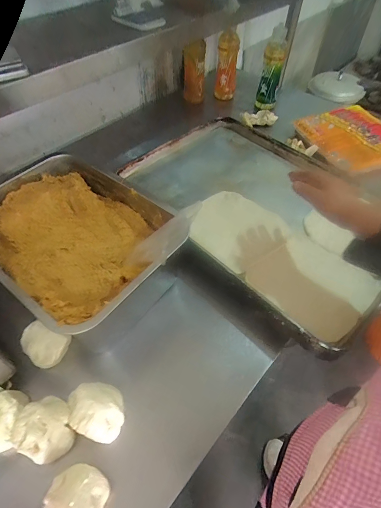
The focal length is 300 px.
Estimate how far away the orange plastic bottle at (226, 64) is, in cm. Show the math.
Endpoints: (230, 27), (224, 101)
Actual size ≈ 23.5 cm
Size in the image = √((230 − 224)² + (101 − 27)²) = 74 px
Distance from the camera = focal length × actual size ÷ size in the image = 300 × 23.5 ÷ 74 = 95.3 cm
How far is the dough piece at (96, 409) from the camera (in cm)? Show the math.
Endpoints: (97, 382), (97, 443)
Actual size ≈ 8.9 cm
Size in the image = 443 − 382 = 61 px
Distance from the camera = focal length × actual size ÷ size in the image = 300 × 8.9 ÷ 61 = 43.8 cm
